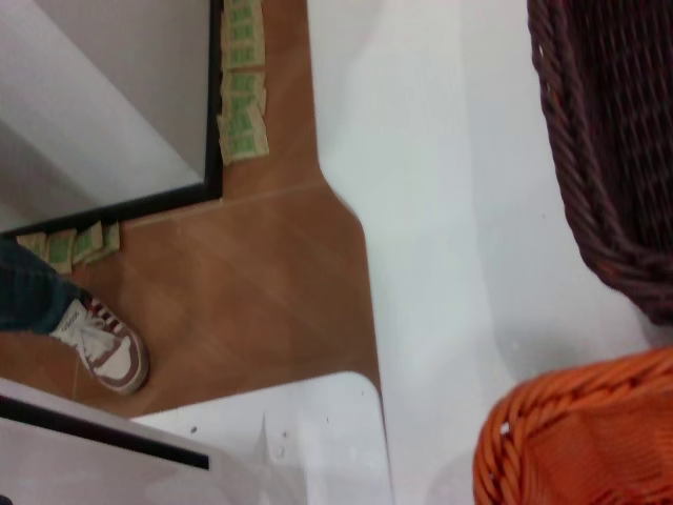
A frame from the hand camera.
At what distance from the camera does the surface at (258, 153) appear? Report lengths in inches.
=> About 55.0in.
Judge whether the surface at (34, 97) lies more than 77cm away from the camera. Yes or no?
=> Yes.
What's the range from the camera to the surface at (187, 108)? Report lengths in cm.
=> About 134.2cm.
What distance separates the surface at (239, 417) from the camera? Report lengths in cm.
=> About 87.2cm.
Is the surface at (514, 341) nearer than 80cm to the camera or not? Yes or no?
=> Yes.
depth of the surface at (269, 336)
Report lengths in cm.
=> About 120.4cm.
